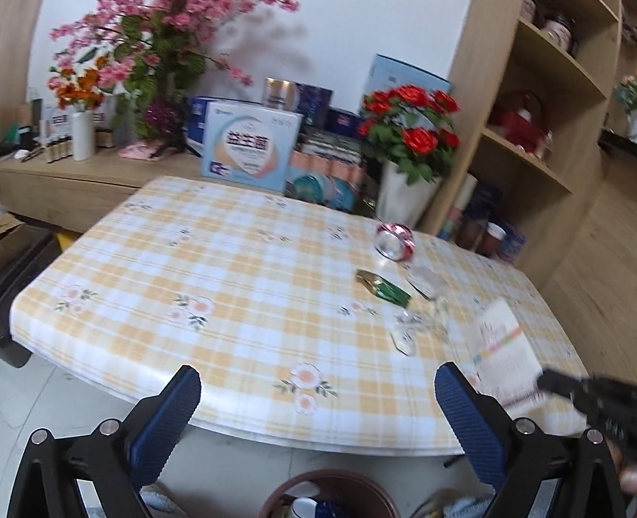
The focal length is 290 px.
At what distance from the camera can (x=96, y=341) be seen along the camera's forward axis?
0.904 feet

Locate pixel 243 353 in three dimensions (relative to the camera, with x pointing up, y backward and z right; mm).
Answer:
(-115, -337, -92)

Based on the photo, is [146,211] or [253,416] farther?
[146,211]

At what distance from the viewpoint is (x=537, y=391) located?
18.6 cm

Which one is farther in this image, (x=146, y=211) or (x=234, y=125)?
(x=234, y=125)

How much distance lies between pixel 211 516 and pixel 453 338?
67.7 centimetres

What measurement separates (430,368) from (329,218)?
437 millimetres

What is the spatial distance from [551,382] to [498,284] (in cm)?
60.1

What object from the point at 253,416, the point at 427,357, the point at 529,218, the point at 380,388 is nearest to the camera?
the point at 253,416

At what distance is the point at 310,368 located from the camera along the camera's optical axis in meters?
0.343

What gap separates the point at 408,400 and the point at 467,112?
2.474 ft

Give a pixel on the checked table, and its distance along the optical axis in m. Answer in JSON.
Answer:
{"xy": [222, 276], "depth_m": 0.443}

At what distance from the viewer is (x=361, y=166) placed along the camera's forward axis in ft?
2.592

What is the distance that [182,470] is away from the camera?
52.4cm

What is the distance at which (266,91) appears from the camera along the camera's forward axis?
789 mm

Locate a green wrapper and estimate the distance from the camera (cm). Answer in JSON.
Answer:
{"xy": [383, 288], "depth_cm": 50.1}

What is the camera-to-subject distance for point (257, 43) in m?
0.834

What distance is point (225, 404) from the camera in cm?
27.8

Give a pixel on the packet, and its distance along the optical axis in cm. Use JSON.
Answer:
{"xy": [504, 355], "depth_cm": 22.2}

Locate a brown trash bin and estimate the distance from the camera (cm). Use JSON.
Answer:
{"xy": [331, 474], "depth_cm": 41.7}

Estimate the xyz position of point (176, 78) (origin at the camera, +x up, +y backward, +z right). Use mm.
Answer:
(713, -875, -540)

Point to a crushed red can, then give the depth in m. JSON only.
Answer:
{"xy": [395, 241], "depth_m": 0.596}
